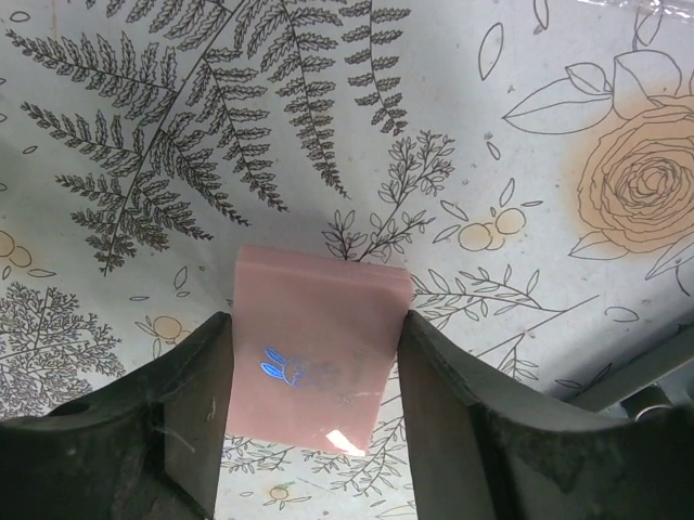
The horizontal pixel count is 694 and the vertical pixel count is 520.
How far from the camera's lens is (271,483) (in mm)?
196

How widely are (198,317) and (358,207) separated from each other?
0.067 metres

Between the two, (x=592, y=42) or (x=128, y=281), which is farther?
(x=128, y=281)

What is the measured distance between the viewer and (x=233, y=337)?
0.144 meters

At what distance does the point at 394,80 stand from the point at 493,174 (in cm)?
3.7

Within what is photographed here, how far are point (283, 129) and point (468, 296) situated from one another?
2.96 inches

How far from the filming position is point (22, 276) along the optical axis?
15.0cm

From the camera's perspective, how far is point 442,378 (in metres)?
0.093

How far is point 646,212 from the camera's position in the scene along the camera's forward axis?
13.3cm

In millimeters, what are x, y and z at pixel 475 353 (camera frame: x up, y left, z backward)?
(-31, -42, -158)

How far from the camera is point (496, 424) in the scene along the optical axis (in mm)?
66

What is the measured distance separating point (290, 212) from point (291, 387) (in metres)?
0.056

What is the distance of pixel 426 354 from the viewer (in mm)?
108

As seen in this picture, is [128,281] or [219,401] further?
[128,281]

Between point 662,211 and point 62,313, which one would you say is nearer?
point 662,211

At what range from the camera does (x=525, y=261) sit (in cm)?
14.1

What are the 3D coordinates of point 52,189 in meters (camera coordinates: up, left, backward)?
(0.021, 0.088, -0.134)

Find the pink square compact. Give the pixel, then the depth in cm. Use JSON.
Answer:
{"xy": [312, 291], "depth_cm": 13.6}
